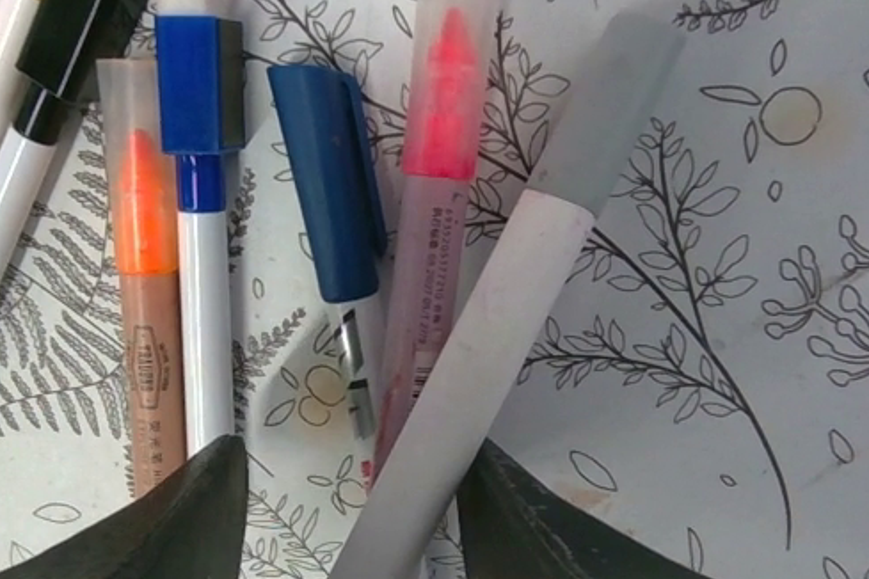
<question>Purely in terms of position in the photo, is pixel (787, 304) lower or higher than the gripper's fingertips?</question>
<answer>In the photo, pixel (787, 304) appears higher than the gripper's fingertips.</answer>
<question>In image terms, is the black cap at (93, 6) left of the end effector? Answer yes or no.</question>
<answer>Yes</answer>
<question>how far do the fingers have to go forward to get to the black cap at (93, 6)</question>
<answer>The axial distance from the jaws to the black cap at (93, 6) is 0.048 m.</answer>
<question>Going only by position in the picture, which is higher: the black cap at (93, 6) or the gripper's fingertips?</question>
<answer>The black cap at (93, 6) is higher in the picture.</answer>
